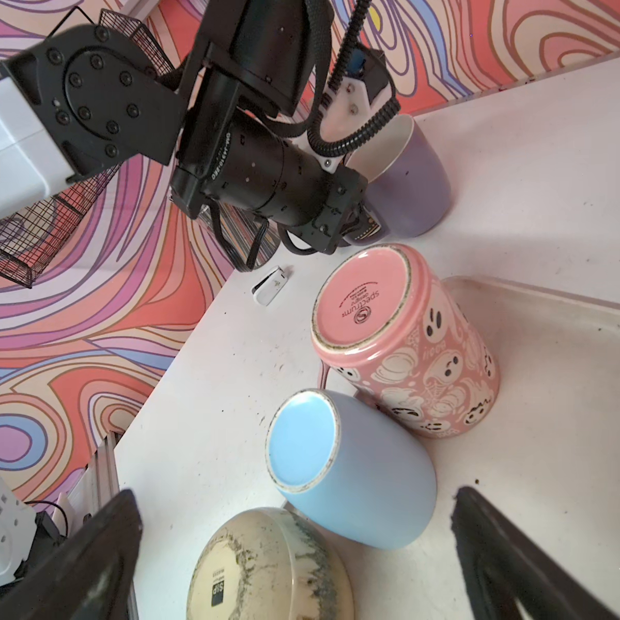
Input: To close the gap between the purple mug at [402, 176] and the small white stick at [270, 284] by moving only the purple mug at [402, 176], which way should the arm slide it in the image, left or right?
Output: Left
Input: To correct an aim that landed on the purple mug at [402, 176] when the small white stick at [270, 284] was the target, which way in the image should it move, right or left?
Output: Left
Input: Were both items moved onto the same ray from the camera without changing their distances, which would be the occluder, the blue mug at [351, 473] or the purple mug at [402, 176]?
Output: The blue mug
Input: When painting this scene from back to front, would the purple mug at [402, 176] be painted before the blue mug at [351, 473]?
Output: Yes
